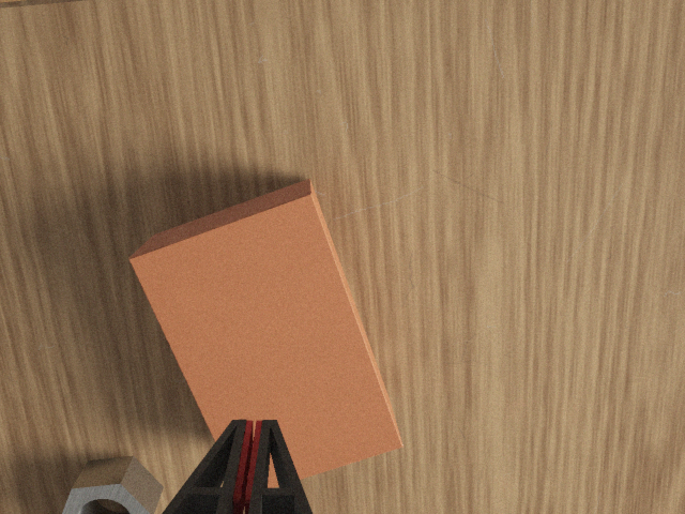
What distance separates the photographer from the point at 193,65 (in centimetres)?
18.1

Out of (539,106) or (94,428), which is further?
(94,428)

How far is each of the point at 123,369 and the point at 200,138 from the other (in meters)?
0.09

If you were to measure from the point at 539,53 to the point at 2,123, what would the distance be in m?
0.18

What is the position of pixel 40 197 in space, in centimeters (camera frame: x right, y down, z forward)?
(-10.6, -2.1, 18.9)

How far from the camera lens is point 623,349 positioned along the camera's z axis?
221 millimetres

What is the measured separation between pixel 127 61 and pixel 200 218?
0.06 metres

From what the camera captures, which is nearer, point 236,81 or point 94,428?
point 236,81

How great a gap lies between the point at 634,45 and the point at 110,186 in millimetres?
182

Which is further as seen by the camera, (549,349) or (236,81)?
(549,349)

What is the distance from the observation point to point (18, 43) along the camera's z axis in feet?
0.57

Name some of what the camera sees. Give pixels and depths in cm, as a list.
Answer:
- block (270, 329): 17.5 cm
- nut (115, 485): 20.3 cm

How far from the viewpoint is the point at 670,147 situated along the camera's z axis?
0.20 m

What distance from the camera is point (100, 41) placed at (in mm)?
176

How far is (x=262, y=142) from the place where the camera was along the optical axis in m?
0.19

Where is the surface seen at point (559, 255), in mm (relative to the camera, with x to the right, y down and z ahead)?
(79, -1, 208)

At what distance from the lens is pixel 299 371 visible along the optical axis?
18.0 cm

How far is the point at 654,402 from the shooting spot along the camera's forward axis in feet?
0.75
